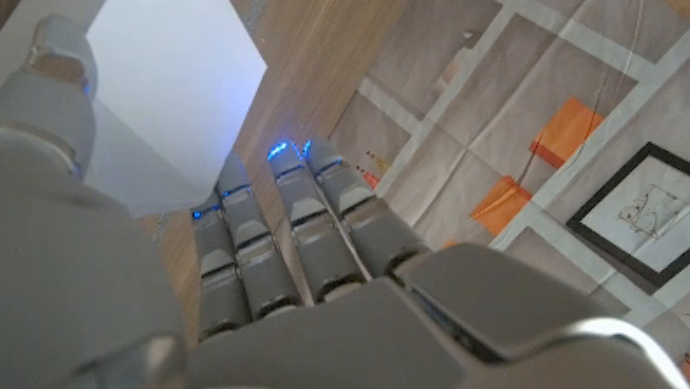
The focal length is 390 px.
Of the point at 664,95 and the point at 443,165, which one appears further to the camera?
the point at 443,165

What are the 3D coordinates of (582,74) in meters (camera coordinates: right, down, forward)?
(0.248, -0.117, 0.489)

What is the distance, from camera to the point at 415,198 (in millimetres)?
567

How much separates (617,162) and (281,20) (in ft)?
1.23

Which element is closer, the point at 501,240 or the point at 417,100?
the point at 501,240

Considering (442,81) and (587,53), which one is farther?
(442,81)

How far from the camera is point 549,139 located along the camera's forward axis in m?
0.50

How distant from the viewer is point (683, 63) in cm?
45.4

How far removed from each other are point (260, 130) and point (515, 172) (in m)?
0.31

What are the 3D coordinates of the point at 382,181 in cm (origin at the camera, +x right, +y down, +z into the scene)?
(4.9, -1.6, 59.0)

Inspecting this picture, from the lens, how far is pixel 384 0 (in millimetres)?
538

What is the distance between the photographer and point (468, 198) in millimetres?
537

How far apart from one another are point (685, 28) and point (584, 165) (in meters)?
0.14

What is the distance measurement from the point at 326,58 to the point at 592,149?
309 mm

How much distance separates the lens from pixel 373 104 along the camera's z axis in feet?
1.97

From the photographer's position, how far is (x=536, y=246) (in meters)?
0.50

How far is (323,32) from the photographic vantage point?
18.85 inches

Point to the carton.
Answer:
(130,76)
